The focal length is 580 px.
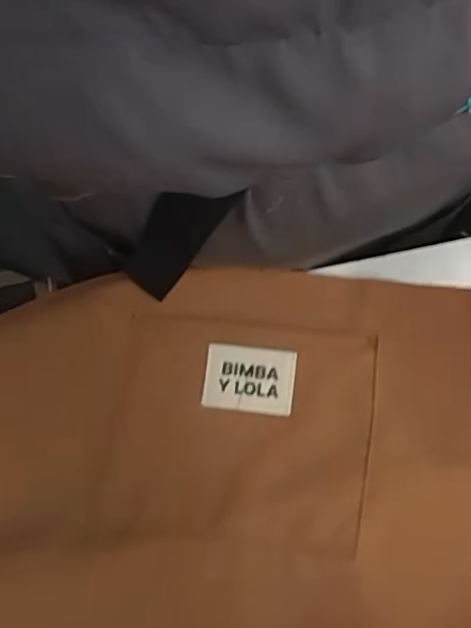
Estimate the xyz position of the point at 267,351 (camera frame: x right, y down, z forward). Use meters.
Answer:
(0.025, 0.025, 0.393)

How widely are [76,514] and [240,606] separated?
11.8 cm

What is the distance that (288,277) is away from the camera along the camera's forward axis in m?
0.396

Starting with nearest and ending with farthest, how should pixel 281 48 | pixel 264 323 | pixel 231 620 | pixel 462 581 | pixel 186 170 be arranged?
pixel 281 48 → pixel 186 170 → pixel 462 581 → pixel 231 620 → pixel 264 323

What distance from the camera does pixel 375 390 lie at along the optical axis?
369mm

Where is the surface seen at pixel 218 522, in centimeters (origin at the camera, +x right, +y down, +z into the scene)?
(-0.7, 12.9, 37.0)

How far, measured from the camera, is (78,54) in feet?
0.581

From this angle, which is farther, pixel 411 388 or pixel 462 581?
pixel 411 388

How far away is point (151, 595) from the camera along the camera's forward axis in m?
0.366

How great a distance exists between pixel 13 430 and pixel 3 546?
7.1cm

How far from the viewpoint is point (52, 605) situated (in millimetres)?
374

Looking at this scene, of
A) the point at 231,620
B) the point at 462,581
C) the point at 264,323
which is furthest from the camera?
the point at 264,323

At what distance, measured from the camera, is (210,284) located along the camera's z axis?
406 millimetres

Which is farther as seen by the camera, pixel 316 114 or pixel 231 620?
pixel 231 620

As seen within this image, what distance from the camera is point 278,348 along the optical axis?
1.288ft

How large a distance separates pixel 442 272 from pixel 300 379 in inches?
4.71

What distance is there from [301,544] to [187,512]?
0.075 metres

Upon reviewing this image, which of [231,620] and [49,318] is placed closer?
[231,620]

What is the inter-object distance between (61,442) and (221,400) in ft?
0.350

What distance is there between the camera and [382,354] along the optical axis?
1.221 ft

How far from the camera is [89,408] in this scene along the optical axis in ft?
1.346

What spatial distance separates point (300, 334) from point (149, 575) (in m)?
0.174

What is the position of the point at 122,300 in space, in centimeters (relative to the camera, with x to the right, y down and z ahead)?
(-7.3, -1.0, 41.7)
